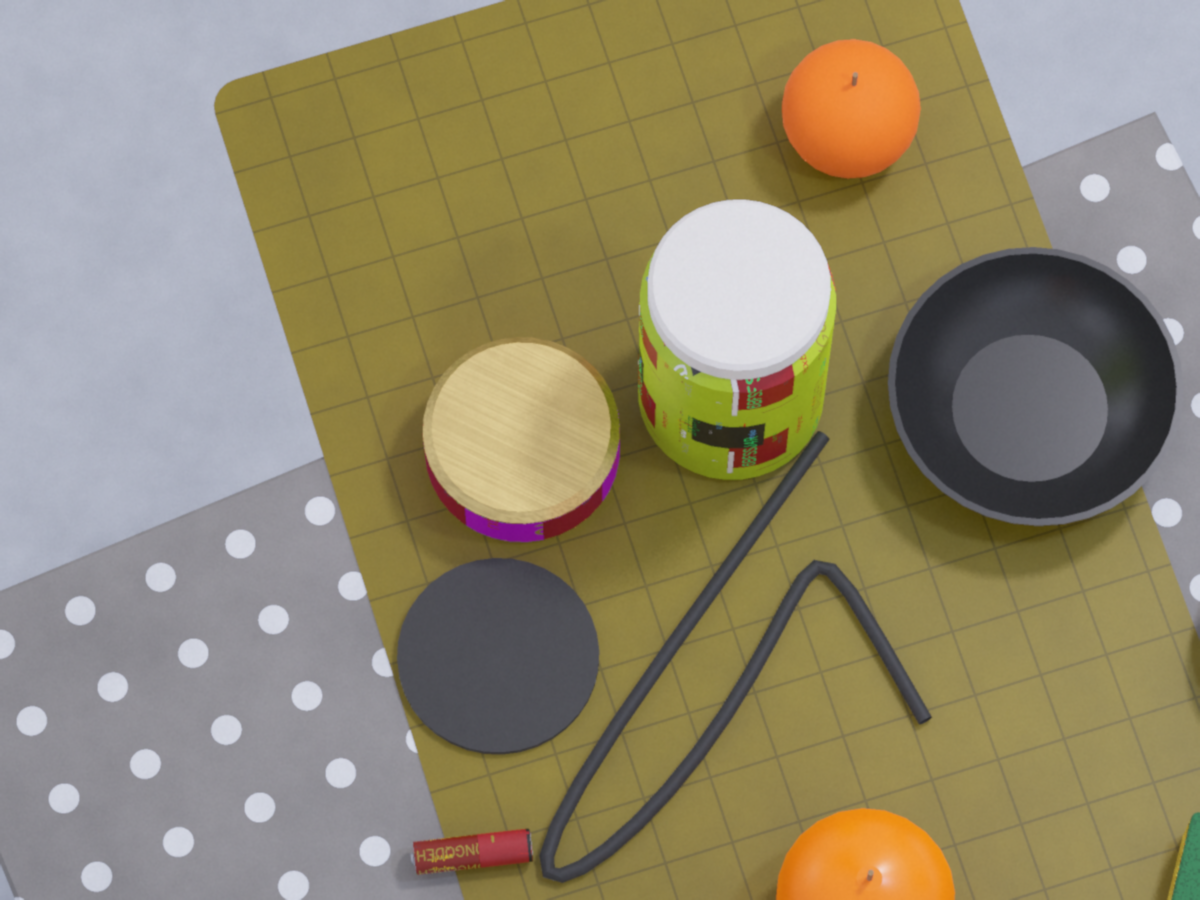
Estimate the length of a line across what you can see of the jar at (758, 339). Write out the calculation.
Actual span ≈ 8.0 cm
Edges: (639, 338), (831, 341)
Span in the image = √((831 - 639)² + (341 - 338)²) = 192 px
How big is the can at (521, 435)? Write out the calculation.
Actual span ≈ 8.8 cm
Edges: (521, 337), (521, 541)
Span in the image = 541 - 337 = 204 px
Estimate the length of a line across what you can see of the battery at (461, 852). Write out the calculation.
Actual span ≈ 5.1 cm
Edges: (411, 858), (531, 844)
Span in the image = √((531 - 411)² + (858 - 844)²) = 121 px
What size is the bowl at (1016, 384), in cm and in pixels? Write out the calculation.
Actual span ≈ 12.7 cm
Edges: (889, 373), (1182, 399)
Span in the image = √((1182 - 889)² + (399 - 373)²) = 294 px
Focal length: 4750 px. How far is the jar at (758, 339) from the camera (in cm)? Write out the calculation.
Depth = focal length × actual span / span in the image = 4750 × 8.0 / 192 = 197.9 cm
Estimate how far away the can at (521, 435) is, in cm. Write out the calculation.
Depth = focal length × actual span / span in the image = 4750 × 8.8 / 204 = 204.9 cm
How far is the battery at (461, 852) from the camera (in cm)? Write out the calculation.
Depth = focal length × actual span / span in the image = 4750 × 5.1 / 121 = 200.2 cm
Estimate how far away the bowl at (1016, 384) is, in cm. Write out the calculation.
Depth = focal length × actual span / span in the image = 4750 × 12.7 / 294 = 205.2 cm
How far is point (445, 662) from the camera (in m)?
2.043
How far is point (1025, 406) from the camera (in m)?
2.081
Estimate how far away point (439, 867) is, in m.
2.007
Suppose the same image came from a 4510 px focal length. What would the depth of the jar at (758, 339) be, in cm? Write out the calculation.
Depth = focal length × actual span / span in the image = 4510 × 8.0 / 192 = 187.9 cm
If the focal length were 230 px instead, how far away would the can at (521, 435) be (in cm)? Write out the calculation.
Depth = focal length × actual span / span in the image = 230 × 8.8 / 204 = 9.9 cm
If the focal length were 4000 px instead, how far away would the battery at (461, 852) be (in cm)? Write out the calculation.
Depth = focal length × actual span / span in the image = 4000 × 5.1 / 121 = 168.6 cm
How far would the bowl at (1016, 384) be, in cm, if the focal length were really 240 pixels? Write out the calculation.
Depth = focal length × actual span / span in the image = 240 × 12.7 / 294 = 10.4 cm
